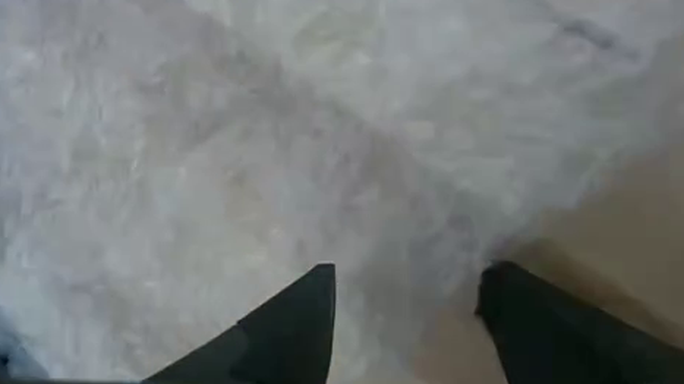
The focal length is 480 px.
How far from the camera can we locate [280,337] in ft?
0.22

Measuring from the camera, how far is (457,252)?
0.10 meters

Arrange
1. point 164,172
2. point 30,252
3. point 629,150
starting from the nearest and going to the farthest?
point 629,150, point 164,172, point 30,252

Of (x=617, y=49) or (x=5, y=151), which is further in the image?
(x=5, y=151)

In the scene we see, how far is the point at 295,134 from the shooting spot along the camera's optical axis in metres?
0.12

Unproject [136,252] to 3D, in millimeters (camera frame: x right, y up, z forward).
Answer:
(-62, -19, 147)

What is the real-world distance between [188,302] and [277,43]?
0.252ft

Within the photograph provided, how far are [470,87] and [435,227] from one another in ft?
0.10

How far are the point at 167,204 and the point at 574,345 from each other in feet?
0.37

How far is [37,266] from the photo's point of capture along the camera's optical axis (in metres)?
0.17

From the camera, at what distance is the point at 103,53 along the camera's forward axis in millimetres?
150

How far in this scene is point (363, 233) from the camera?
114 millimetres

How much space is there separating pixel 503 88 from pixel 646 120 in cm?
2.8

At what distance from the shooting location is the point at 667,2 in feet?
0.28

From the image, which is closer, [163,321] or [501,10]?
[501,10]

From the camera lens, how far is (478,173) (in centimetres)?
10.1

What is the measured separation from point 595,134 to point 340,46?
0.198ft

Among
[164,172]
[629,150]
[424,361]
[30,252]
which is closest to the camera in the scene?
[629,150]

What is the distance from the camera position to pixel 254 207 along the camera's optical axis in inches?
5.01

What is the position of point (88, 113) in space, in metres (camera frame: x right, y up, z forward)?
(-0.080, 0.025, 0.154)

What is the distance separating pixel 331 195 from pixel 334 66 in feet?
0.10

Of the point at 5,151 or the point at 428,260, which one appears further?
the point at 5,151

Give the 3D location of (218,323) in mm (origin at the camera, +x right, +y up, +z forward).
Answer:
(-34, -37, 134)
